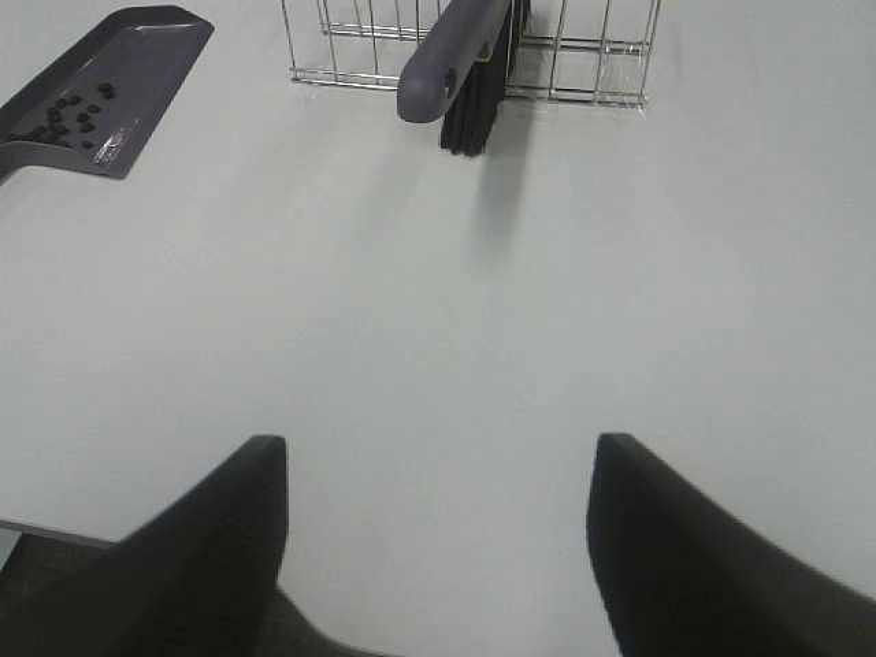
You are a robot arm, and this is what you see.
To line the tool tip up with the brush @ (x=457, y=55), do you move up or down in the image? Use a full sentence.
For pointing at the brush @ (x=457, y=55), the required shift in the wrist image is up.

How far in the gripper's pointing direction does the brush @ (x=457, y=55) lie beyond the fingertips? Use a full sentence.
The fingertips would come level with the brush @ (x=457, y=55) after a forward move of 286 mm.

